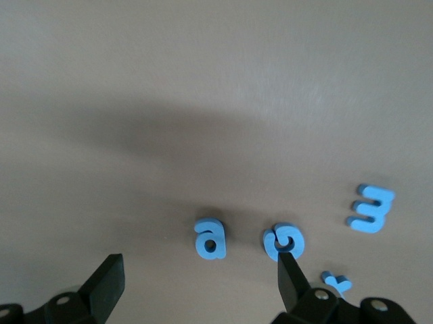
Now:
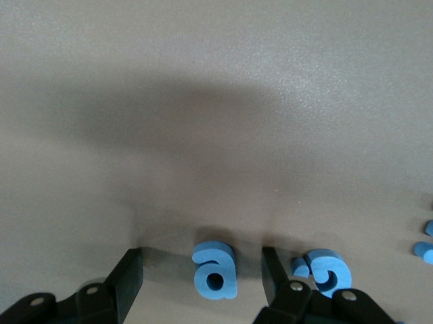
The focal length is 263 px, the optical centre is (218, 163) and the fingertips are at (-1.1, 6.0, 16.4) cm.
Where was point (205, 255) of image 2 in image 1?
[203, 227]
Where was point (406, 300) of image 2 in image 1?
[344, 258]
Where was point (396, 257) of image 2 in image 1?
[335, 227]
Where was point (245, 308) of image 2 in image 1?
[231, 266]
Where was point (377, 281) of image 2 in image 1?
[323, 245]
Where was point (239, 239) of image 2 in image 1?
[226, 216]
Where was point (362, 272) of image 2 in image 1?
[311, 237]
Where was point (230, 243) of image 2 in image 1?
[220, 218]
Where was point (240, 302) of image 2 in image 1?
[228, 261]
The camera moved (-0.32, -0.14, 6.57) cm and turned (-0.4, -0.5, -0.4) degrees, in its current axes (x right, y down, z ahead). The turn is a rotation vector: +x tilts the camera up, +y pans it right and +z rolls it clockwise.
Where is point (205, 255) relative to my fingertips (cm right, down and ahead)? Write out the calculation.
Same point in image 1: (203, 227)
Lens distortion: small
Without the rotation = (203, 227) rotated by (0.4, 0.5, 0.4) degrees = (205, 225)
Parallax in y = 225 − 255 = -30 px
Pixels from centre = 225 − 163 = 62 px
Depth = (focal length × move down − pixels from centre × move ahead) / parallax = (263 × (-0.14) − 62 × 6.57) / (-30) = (-36.82 − 407.34) / (-30) = -444.16 / (-30) = 14.8 cm
Right of the camera = (x − centre x) × depth / focal length = (205 − 218) × 14.8 / 263 = -0.7 cm
Down from the camera = (y − centre y) × depth / focal length = (255 − 163) × 14.8 / 263 = 5.2 cm
Offset = (right, down, depth) − fingertips = (-0.7, 5.2, 14.8) − (-1.1, 6.0, 16.4) = (0.4, -0.8, -1.6) cm
Between the fingers? yes
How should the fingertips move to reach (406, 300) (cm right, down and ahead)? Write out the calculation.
Same point in image 1: (344, 258)
Lens distortion: small
Without the rotation = (344, 258) rotated by (0.4, 0.5, 0.4) degrees = (346, 257)
Parallax in x = 346 − 406 = -60 px
Pixels from centre = 346 − 218 = 128 px
Depth = (focal length × move right − pixels from centre × move ahead) / parallax = (263 × (-0.32) − 128 × 6.57) / (-60) = (-84.16 − 840.96) / (-60) = -925.12 / (-60) = 15.4 cm
Right of the camera ≈ 11.2 cm
Down from the camera ≈ 8.1 cm
Offset = (right, down, depth) − fingertips = (11.2, 8.1, 15.4) − (-1.1, 6.0, 16.4) = (12.3, 2.1, -1.0) cm
Between the fingers? no
